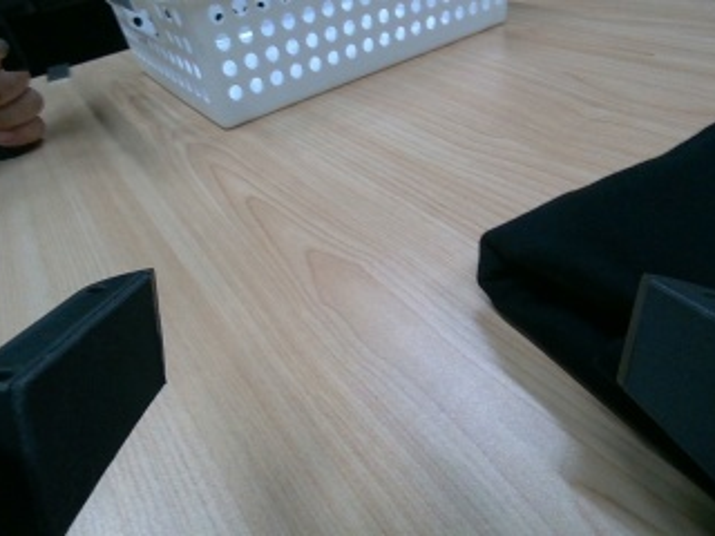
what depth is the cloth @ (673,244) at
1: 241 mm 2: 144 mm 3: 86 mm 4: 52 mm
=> 2
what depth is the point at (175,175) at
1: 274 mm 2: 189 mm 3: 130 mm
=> 1
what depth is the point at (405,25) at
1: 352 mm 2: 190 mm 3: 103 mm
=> 1
